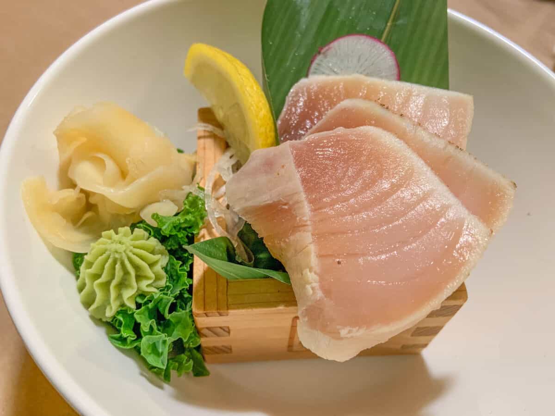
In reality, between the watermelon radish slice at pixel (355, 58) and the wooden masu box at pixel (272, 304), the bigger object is the wooden masu box.
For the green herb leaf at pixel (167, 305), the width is 41 millimeters.
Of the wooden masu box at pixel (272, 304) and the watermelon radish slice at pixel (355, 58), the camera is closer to the wooden masu box.
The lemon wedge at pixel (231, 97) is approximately 19 millimeters in width.
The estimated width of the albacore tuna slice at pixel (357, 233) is 63 millimeters.
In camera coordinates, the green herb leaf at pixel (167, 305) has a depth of 206 millimeters.
